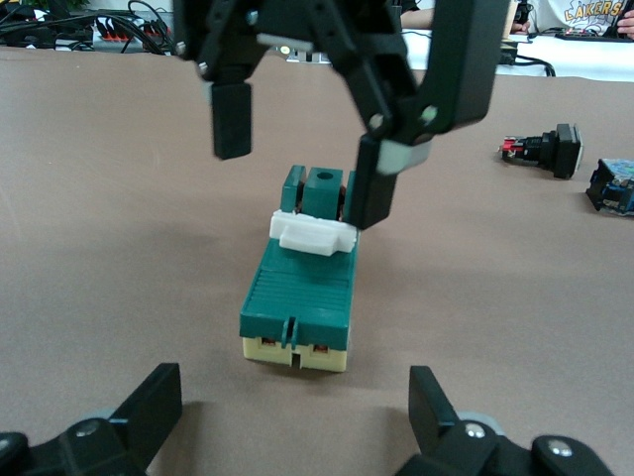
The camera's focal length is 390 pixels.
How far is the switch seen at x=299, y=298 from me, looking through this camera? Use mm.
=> 157 millimeters
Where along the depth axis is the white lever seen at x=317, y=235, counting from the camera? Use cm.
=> 16.4 centimeters
